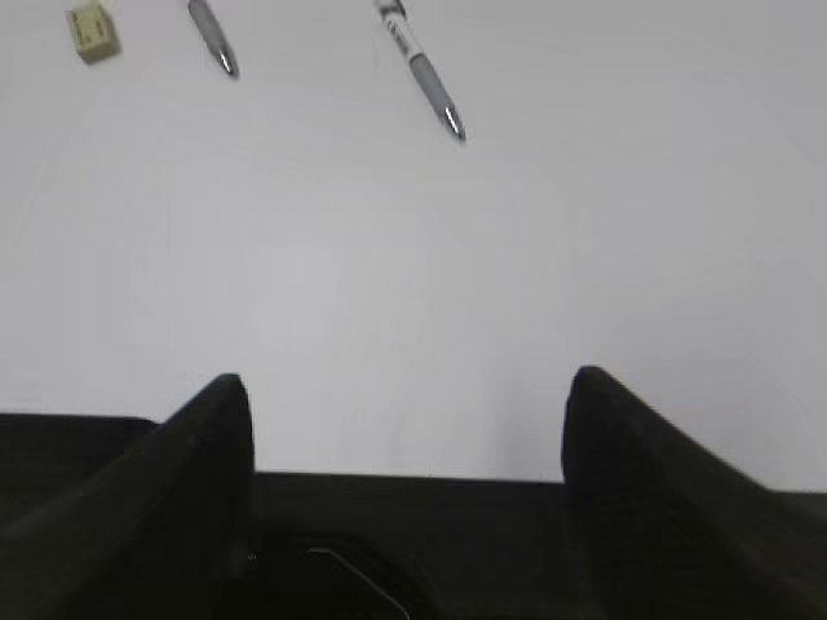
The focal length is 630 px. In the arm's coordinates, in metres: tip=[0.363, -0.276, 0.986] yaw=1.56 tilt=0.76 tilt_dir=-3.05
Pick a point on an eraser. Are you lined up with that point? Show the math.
Eraser: at (94, 29)
Going straight down, the gripper lands at: (445, 469)
Error right in the image ≈ -0.200 m
Error up in the image ≈ 0.256 m
Image right, in the arm's axes = (cos(yaw), sin(yaw)) = (cos(1.56), sin(1.56)) = (0.011, 1.000)
Image up, in the arm's axes = (-sin(yaw), cos(yaw)) = (-1.000, 0.011)
Move = error right · image right + error up · image up = -0.200 · (0.011, 1.000) + 0.256 · (-1.000, 0.011) = (-0.258, -0.197) m
Goal = tip + move = (0.363, -0.276) + (-0.258, -0.197) = (0.105, -0.473) m
Length of the move = √((-0.258)² + (-0.197)²) = 0.325 m
Lined up (within 0.02 m)? 0.325 ≥ 0.02, so no
